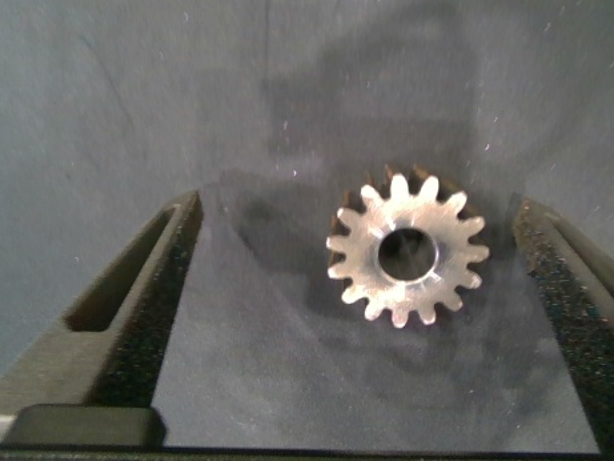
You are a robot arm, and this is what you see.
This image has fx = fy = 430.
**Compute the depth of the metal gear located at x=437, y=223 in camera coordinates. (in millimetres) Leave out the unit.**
117

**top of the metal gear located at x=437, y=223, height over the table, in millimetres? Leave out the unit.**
22

